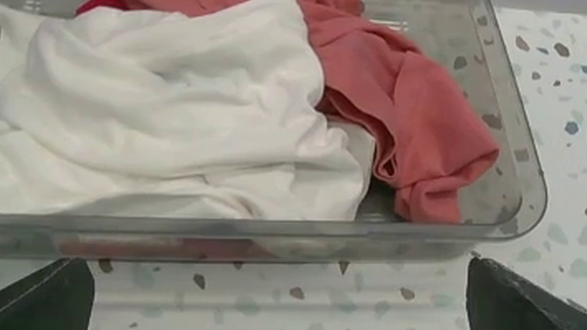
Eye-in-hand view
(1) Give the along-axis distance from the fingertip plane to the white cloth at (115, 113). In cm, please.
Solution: 22.2
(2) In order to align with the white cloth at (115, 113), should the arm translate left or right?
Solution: left
